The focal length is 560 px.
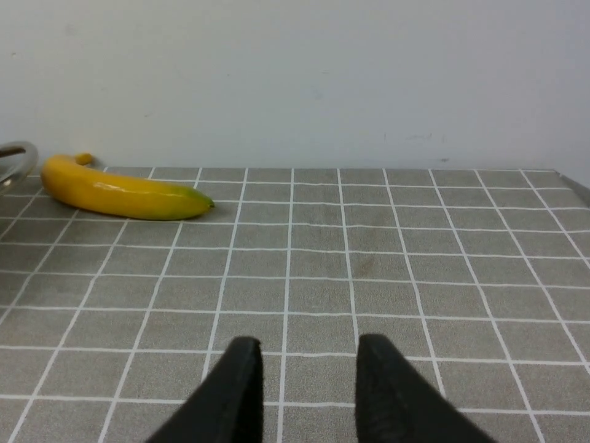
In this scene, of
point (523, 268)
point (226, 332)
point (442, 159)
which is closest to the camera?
point (226, 332)

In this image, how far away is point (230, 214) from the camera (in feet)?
1.676

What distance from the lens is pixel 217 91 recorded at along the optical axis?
1.835ft

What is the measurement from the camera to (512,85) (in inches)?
21.74

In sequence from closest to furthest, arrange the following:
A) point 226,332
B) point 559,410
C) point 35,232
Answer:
1. point 559,410
2. point 226,332
3. point 35,232

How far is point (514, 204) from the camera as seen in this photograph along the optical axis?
1.733 feet

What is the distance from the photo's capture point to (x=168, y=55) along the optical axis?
0.541m

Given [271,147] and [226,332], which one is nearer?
[226,332]

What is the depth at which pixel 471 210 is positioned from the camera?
0.519 metres

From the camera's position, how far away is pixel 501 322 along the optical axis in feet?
1.269

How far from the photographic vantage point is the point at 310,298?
1.336 ft

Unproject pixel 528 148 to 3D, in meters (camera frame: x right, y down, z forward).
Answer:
(0.244, -0.076, 0.588)

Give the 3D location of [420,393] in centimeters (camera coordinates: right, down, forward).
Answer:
(2.0, 2.8, 9.0)

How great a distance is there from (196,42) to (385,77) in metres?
0.185

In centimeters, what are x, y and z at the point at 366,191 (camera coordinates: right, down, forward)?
(7.1, -3.0, 55.2)

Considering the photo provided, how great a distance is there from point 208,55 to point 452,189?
10.67 inches

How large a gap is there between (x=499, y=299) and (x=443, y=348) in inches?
2.84

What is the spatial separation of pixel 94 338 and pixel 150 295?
5.4cm

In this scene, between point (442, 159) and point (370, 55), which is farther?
point (442, 159)

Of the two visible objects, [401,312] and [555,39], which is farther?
[555,39]

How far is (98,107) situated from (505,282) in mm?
422

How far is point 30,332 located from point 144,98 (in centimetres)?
27.6

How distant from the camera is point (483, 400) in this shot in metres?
0.327
